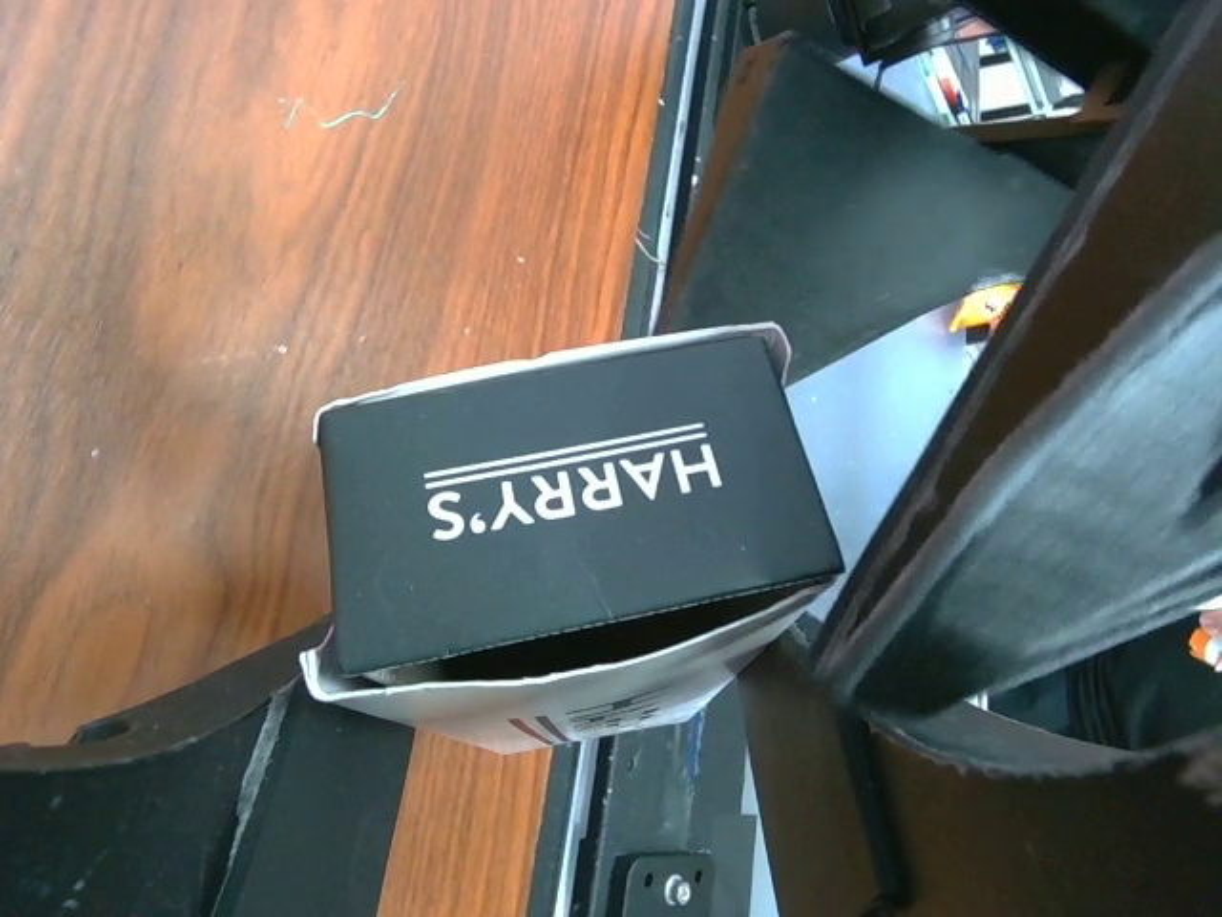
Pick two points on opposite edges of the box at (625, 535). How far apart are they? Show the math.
Physical size ≈ 5.9 cm
Endpoints: (333, 589), (819, 500)
Size in pixels = √((819 - 333)² + (589 - 500)²) = 494 px
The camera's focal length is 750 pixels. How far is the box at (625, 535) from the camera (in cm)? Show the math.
Distance = focal length · physical size / size in pixels = 750 · 5.9 / 494 = 9.0 cm
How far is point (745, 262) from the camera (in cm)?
14.0
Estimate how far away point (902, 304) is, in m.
0.151
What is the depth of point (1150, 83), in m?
0.056
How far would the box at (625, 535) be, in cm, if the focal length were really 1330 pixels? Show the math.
Distance = focal length · physical size / size in pixels = 1330 · 5.9 / 494 = 15.9 cm
